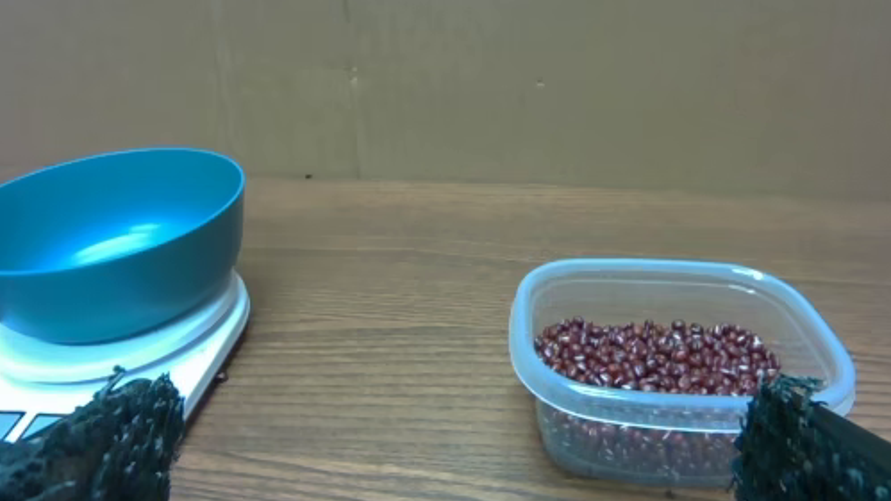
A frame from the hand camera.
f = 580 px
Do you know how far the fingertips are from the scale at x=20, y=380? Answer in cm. 34.2 cm
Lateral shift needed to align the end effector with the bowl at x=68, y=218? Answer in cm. Left: 28.2 cm
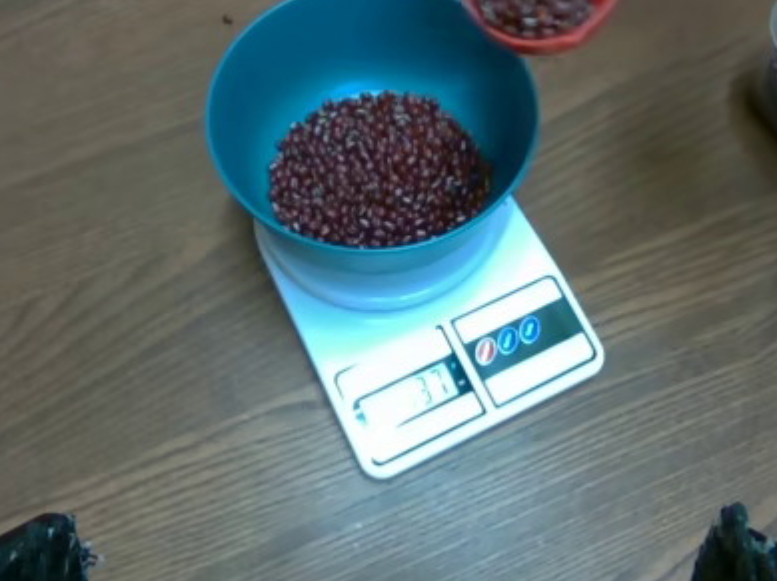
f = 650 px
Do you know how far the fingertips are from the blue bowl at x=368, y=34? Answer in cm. 34.7 cm
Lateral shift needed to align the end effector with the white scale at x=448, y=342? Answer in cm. Right: 2.7 cm
